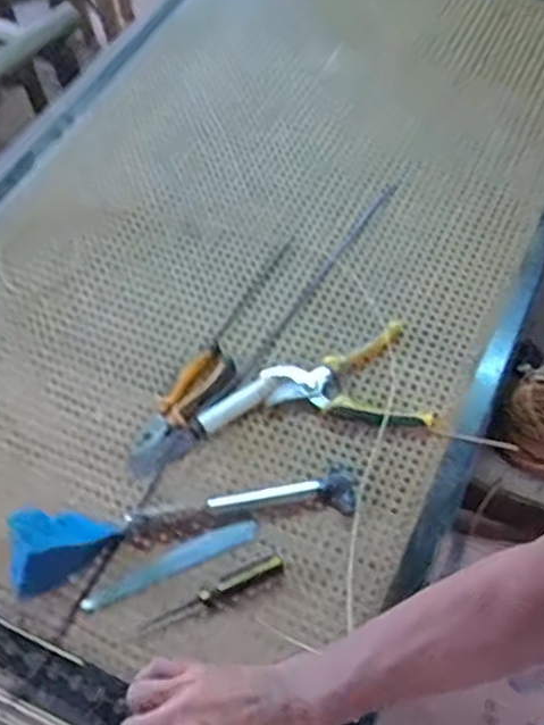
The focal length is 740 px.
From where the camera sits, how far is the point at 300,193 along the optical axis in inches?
39.00

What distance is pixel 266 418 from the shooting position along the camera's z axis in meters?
0.826

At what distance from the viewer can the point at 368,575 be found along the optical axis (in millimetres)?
726

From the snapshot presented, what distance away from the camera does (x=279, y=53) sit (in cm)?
122.7

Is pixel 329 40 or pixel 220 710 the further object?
pixel 329 40

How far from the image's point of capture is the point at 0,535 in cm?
79.3

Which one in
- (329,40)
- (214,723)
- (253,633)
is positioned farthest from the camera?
(329,40)

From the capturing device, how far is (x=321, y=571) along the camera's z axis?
2.410ft

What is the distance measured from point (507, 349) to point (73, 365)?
51.3 cm

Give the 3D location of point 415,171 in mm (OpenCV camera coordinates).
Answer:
(190, -252, 978)

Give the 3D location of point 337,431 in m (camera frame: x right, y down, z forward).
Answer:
(0.073, 0.076, 0.808)

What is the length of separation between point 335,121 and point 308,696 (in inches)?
30.86

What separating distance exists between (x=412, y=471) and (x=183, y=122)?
2.067ft

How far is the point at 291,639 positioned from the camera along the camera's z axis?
706 mm

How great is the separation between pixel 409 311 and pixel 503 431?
0.178 meters

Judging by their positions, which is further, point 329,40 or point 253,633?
point 329,40

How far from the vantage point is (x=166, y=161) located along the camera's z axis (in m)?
1.053

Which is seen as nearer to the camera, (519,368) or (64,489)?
(64,489)

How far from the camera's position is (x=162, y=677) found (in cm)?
57.0

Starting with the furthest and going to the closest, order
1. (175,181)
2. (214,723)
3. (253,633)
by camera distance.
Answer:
1. (175,181)
2. (253,633)
3. (214,723)

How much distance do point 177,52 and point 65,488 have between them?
725mm

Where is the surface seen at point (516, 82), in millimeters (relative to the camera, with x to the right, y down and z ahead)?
(353, -403, 1059)

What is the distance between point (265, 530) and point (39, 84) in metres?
1.714
